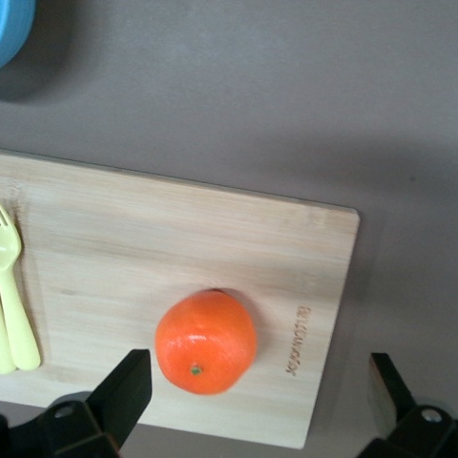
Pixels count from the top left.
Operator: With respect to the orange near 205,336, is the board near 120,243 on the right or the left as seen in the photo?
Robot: left
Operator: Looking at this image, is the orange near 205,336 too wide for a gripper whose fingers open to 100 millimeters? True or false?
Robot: False.
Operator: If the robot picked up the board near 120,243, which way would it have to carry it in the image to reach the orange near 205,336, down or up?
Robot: down
